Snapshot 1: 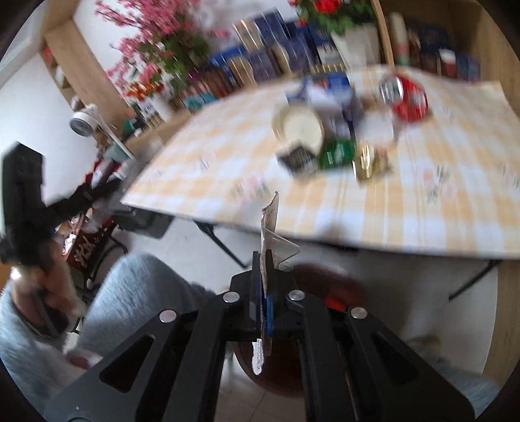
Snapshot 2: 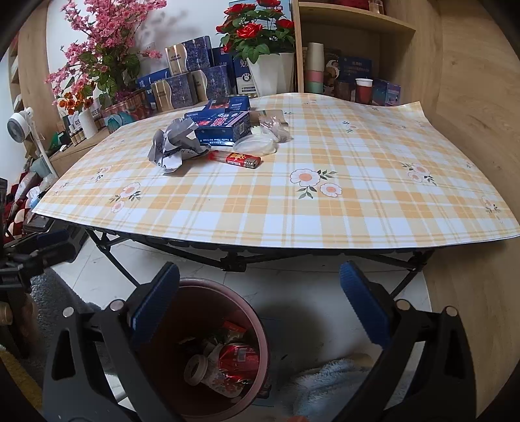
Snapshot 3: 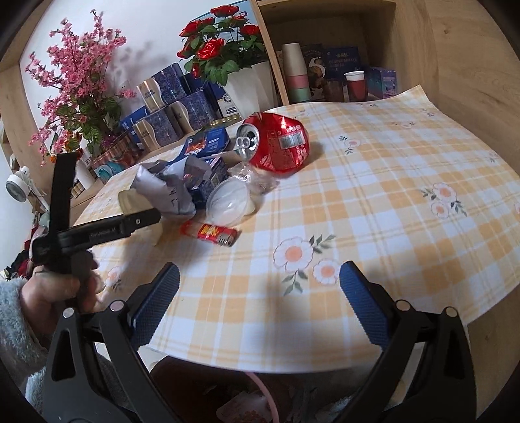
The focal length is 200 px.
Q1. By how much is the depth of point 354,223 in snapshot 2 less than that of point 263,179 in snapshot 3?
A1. 7.8 centimetres

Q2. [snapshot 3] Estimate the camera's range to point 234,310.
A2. 15.9 centimetres

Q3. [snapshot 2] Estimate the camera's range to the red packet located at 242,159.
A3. 27.8 centimetres

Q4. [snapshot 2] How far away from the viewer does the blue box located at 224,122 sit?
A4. 32.8 centimetres

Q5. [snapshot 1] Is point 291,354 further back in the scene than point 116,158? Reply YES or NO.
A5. NO

